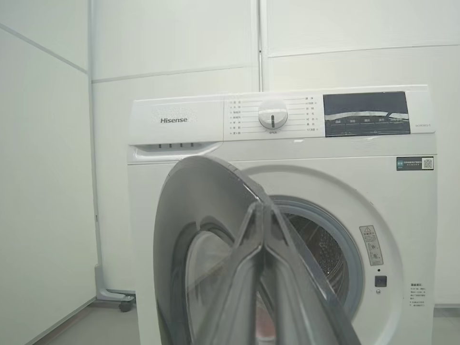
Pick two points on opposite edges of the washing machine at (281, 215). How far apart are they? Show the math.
Real span ≈ 58.2 cm
Edge pixels: (130, 215), (436, 215)
Span in the image = 436 − 130 = 306 px
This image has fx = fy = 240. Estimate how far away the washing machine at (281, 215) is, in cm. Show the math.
Depth = focal length × real span ÷ span in the image = 240 × 58.2 ÷ 306 = 45.6 cm
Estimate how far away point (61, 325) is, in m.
1.03
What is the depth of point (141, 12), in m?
1.08
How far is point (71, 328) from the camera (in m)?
1.02
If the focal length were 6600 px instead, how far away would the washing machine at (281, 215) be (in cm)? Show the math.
Depth = focal length × real span ÷ span in the image = 6600 × 58.2 ÷ 306 = 1255.3 cm
